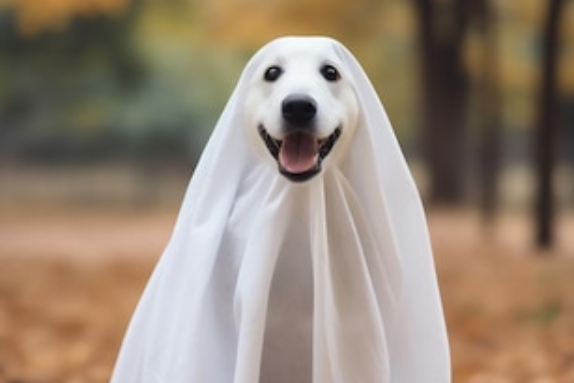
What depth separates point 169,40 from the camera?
35.2m

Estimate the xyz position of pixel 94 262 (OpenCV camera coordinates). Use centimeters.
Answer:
(-216, 80, 1467)

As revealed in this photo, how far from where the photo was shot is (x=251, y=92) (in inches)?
138

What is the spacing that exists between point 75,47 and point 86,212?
4548 mm

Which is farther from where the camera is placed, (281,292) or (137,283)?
(137,283)

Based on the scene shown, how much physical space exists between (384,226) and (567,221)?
21.6 m

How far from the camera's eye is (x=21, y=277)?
11.9m

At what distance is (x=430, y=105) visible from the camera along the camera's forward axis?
77.1 ft

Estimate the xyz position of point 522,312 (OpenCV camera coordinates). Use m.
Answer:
(1.71, 0.88, 9.42)

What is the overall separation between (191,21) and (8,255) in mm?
18633

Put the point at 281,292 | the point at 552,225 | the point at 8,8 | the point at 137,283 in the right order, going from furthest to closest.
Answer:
1. the point at 8,8
2. the point at 552,225
3. the point at 137,283
4. the point at 281,292

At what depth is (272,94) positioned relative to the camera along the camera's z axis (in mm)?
3415

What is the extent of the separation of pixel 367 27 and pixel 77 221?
7.51m

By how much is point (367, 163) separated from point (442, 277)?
877 centimetres

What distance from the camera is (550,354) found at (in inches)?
302

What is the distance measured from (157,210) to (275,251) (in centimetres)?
3021

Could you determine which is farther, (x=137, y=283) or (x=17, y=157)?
(x=17, y=157)

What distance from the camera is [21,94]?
38.0 m

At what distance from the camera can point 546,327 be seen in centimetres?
867

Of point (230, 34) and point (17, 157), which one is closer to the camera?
point (230, 34)

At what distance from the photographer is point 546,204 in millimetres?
15268

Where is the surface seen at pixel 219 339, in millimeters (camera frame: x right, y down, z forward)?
(-184, 403, 3561)

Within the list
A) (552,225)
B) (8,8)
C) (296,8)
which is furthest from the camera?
(8,8)
